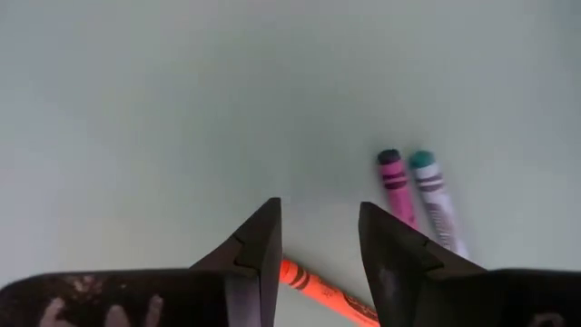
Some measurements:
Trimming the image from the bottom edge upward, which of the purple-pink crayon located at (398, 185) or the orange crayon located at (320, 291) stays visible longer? the purple-pink crayon
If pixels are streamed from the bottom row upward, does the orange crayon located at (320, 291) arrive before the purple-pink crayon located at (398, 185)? yes
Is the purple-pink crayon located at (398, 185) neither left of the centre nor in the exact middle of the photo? yes
